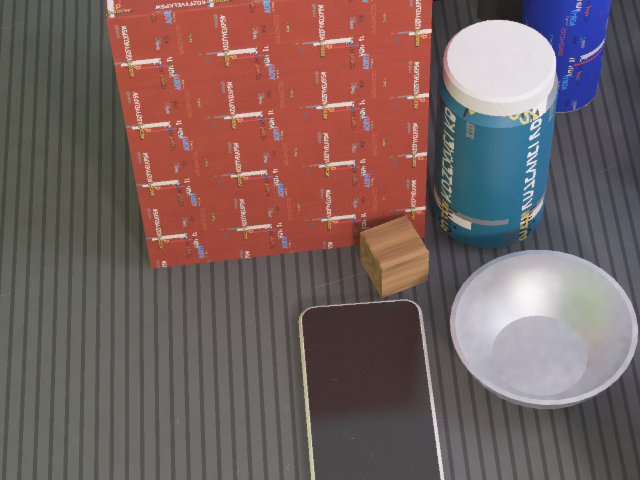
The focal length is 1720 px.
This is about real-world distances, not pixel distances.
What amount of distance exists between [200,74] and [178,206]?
0.369 ft

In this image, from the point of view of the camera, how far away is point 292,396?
39.11 inches

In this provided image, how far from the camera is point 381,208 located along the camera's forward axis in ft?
3.379

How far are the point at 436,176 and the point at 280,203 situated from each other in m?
0.096

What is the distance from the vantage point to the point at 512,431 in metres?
0.975

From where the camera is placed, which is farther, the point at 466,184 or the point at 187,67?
the point at 466,184

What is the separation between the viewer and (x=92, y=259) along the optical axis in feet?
3.466

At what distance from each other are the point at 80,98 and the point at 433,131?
0.234 metres

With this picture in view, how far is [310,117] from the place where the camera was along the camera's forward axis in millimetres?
956

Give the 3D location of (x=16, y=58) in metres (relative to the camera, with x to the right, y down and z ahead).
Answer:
(-0.204, -0.122, 1.159)

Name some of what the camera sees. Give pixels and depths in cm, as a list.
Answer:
- cube [394, 256]: 101.3 cm
- jar [494, 133]: 96.0 cm

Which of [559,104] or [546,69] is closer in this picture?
[546,69]

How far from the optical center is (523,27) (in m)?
0.974

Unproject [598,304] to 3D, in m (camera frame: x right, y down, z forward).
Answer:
(0.162, 0.038, 1.003)

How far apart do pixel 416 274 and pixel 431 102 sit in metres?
0.148

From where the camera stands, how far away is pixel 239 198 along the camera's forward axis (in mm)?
1006

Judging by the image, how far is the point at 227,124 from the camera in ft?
3.125

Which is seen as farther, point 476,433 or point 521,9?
point 521,9
